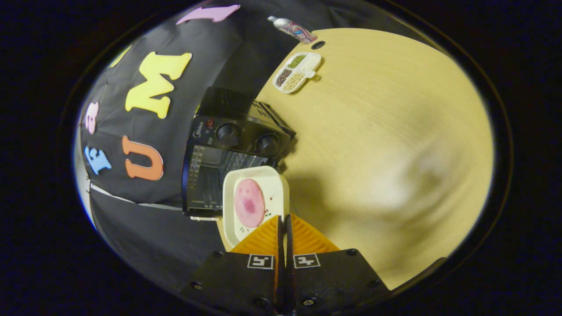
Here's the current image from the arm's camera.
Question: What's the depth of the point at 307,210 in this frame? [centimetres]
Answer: approx. 23.7 cm

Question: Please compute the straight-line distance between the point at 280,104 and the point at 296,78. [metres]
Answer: approx. 0.092 m

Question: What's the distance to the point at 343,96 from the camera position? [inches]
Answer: approx. 8.3 in

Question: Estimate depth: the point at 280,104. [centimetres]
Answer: approx. 35.4 cm

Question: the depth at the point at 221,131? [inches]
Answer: approx. 7.5 in

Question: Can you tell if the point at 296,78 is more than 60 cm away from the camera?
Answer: no

